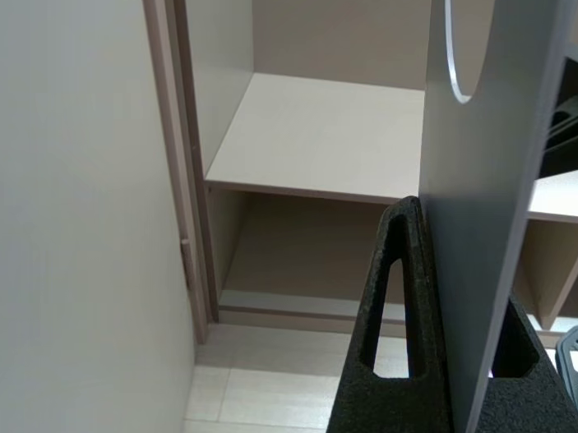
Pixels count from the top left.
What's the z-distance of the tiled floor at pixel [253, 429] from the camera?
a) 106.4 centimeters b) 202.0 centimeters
a
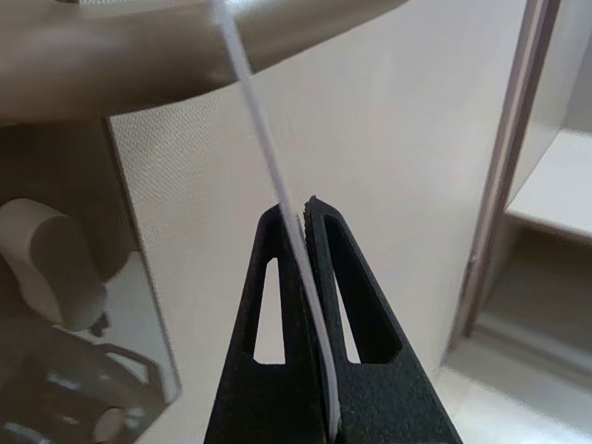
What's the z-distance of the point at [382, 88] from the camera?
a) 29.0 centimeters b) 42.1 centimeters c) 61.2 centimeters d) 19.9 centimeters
b
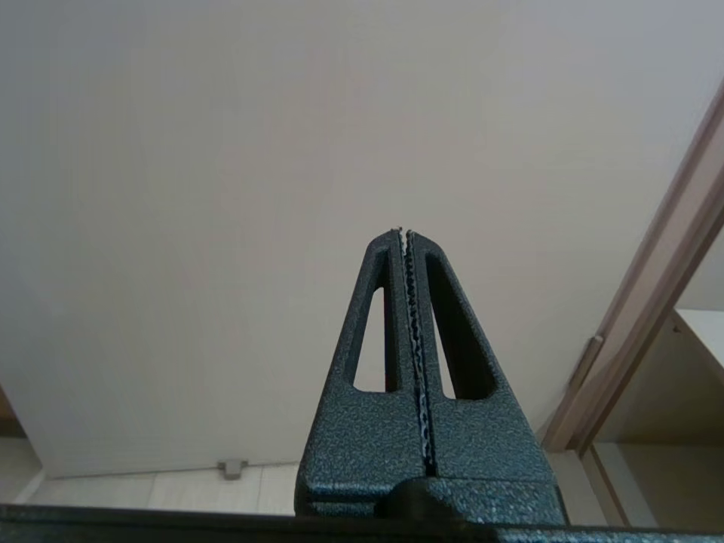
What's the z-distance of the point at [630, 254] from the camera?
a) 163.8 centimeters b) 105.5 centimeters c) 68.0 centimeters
c
